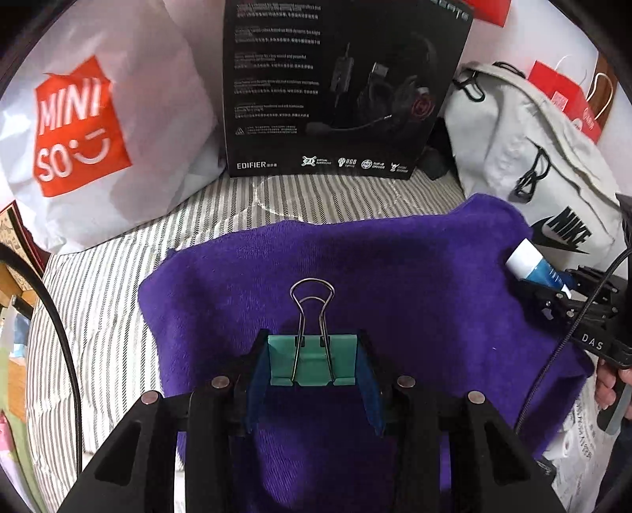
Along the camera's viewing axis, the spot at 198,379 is 100 millimeters out.
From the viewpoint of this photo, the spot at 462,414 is 57 millimeters away.
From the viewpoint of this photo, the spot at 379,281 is 170 millimeters away.
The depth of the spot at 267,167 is 223 millimeters.
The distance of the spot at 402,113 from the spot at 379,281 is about 167 millimeters.
